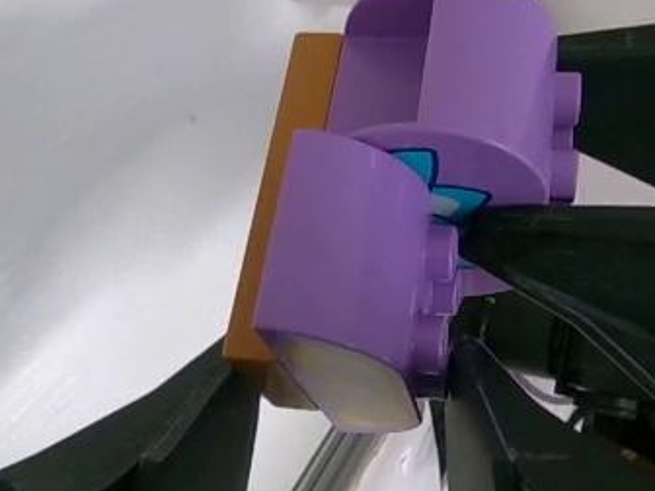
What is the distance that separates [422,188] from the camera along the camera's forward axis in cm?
11.9

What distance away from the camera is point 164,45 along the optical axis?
273 mm

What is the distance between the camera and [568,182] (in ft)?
0.417

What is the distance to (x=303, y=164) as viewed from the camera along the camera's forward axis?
11.3 centimetres

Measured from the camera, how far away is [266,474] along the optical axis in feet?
1.179

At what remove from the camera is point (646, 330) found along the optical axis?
143 millimetres

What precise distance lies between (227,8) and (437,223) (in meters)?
0.198

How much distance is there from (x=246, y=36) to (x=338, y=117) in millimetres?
199

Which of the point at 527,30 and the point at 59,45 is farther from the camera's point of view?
the point at 59,45

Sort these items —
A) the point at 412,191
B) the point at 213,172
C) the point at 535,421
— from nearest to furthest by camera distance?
1. the point at 535,421
2. the point at 412,191
3. the point at 213,172

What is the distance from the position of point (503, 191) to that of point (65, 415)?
18.2 cm

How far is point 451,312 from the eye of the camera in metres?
0.121

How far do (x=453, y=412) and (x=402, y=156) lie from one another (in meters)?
0.040

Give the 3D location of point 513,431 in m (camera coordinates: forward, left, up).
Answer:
(0.093, -0.023, -0.023)

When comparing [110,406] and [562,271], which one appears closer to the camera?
[562,271]

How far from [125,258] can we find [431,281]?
170 millimetres

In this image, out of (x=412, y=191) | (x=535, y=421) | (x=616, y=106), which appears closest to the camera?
(x=535, y=421)

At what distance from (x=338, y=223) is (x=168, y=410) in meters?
0.035

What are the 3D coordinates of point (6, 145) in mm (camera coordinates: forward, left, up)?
(223, 91, 28)

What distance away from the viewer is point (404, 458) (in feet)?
1.593

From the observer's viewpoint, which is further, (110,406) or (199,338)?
(199,338)

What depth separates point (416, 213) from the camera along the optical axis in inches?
4.63

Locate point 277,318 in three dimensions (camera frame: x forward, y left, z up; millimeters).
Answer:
(107, 7, -10)
